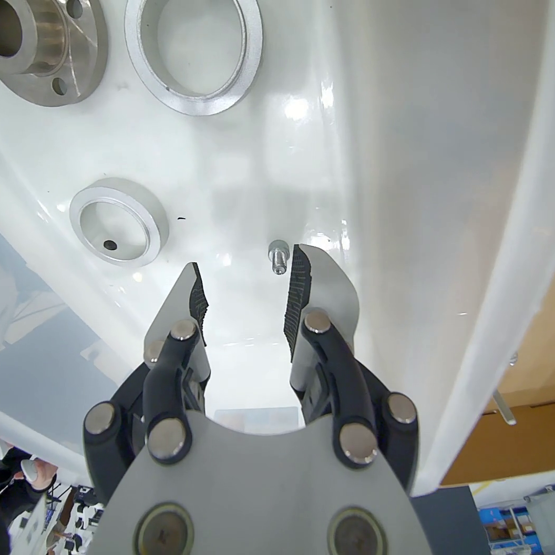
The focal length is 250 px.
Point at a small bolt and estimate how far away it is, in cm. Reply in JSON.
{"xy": [278, 258], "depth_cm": 14.0}
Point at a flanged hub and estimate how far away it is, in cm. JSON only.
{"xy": [32, 44], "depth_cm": 7.7}
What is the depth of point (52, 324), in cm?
19.6
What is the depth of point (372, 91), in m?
0.10
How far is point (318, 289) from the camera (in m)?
0.10
